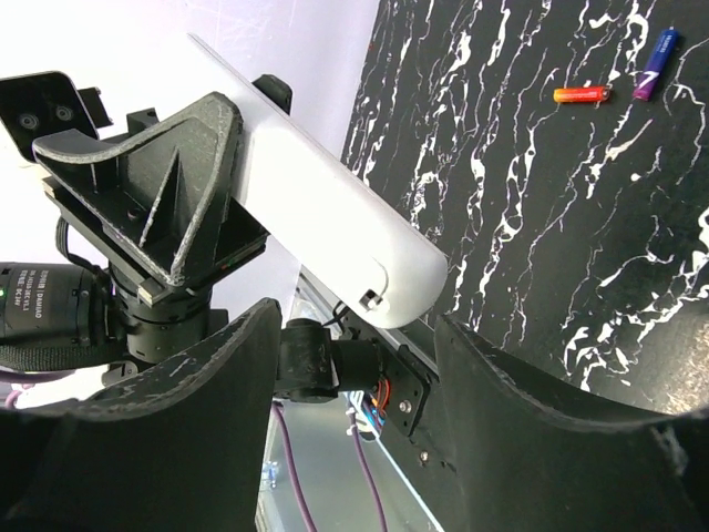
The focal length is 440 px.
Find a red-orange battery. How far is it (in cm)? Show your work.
Location: (582, 94)
Opposite edges: (553, 94), (609, 94)
Apparent span = 609 − 553 = 56 px
True span ≈ 4.4 cm
Depth = focal length × true span / apparent span = 440 × 4.4 / 56 = 34.6 cm
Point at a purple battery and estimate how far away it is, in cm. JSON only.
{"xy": [656, 50], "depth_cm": 28.5}
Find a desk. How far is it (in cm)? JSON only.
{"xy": [497, 221], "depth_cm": 40.5}
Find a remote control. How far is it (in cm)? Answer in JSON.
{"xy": [321, 211], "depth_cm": 15.4}
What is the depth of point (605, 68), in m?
0.325
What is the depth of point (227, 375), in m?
0.097
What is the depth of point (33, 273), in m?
0.245
